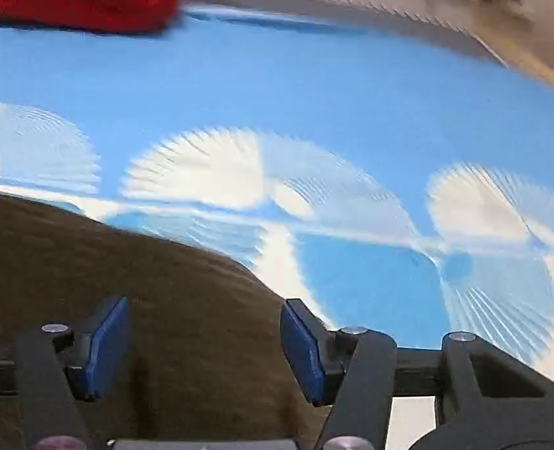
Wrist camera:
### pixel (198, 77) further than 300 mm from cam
Yes

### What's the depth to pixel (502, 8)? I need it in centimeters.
Around 123.3 cm

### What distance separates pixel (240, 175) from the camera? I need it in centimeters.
Around 47.0 cm

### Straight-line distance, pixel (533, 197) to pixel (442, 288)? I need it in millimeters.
Around 257 mm

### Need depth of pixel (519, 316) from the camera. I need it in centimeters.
Around 38.8 cm

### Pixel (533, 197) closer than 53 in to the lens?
Yes

